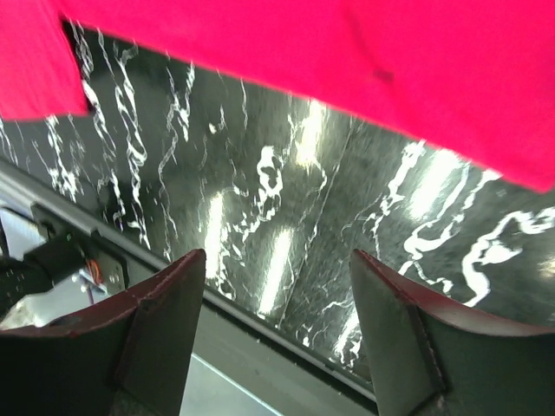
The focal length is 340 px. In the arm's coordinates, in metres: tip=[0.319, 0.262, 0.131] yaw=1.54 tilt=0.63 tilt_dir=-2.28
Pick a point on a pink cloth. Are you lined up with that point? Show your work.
Pink cloth: at (453, 74)
Where the gripper would land if lowered vertically: (360, 169)
Offset right in the picture ≈ 0.048 m
Offset up in the picture ≈ 0.067 m
Picture right, in the arm's axes = (cos(yaw), sin(yaw)) = (cos(1.54), sin(1.54)) = (0.031, 1.000)
Picture up, in the arm's axes = (-sin(yaw), cos(yaw)) = (-1.000, 0.031)
Move = offset right × picture right + offset up × picture up = 0.048 × (0.031, 1.000) + 0.067 × (-1.000, 0.031) = (-0.066, 0.050) m
New position = tip + move = (0.319, 0.262) + (-0.066, 0.050) = (0.253, 0.312) m
Distance to move = √((-0.066)² + 0.050²) = 0.083 m
Lined up (within 0.02 m)? 0.083 ≥ 0.02, so no
